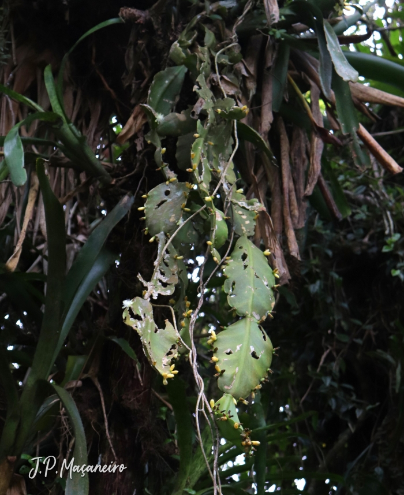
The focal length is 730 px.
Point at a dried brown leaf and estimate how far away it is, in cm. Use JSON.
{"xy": [285, 190], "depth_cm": 125.4}
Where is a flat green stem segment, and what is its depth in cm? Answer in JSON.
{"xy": [249, 281], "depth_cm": 94.6}
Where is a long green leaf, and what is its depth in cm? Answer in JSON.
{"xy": [51, 304], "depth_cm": 109.9}
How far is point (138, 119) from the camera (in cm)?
121.2
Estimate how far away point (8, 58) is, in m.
1.36
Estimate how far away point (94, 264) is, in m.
1.17
